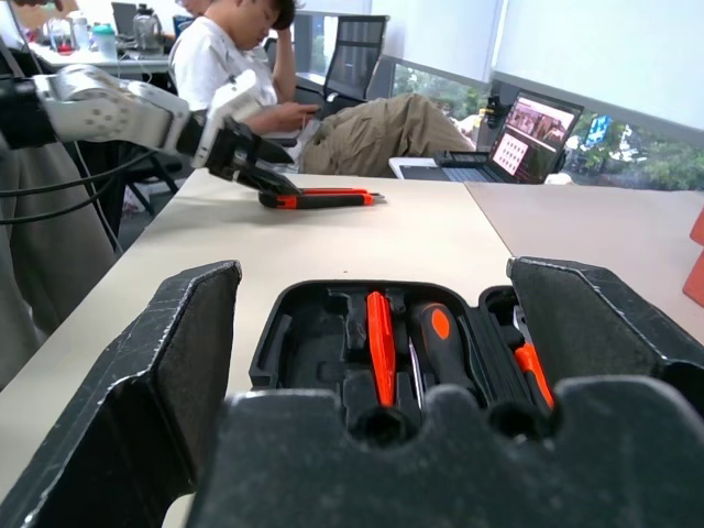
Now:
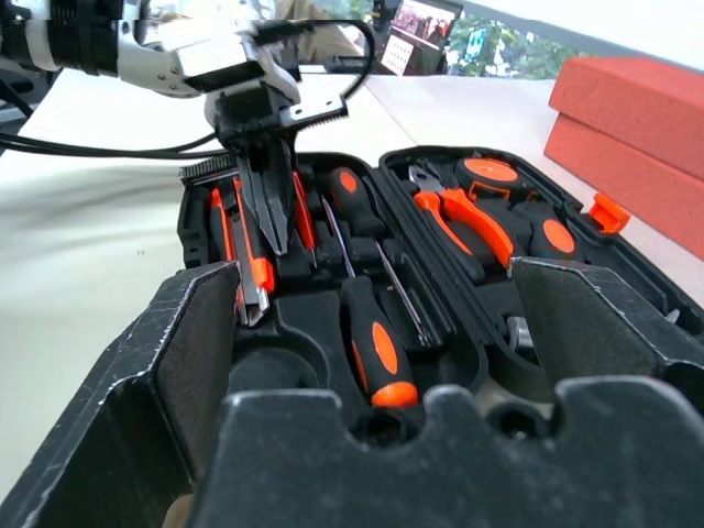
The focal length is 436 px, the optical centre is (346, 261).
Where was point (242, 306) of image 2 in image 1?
hidden
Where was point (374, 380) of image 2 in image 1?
out of view
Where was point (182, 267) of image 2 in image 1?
hidden
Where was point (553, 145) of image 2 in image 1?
[696, 284]
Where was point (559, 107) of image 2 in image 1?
[701, 241]
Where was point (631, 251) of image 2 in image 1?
out of view
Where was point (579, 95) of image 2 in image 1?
out of view
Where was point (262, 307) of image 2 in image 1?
hidden
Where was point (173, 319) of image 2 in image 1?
on the gripper
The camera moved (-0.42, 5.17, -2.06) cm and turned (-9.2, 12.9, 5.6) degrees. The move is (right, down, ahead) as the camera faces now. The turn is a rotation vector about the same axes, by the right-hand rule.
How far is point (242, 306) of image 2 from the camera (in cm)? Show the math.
Match in image 1: hidden, so can't triangulate
Depth by eye ≈ 23.6 cm
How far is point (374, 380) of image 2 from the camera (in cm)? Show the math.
Match in image 1: out of view, so can't triangulate
Depth by eye ≈ 20.7 cm
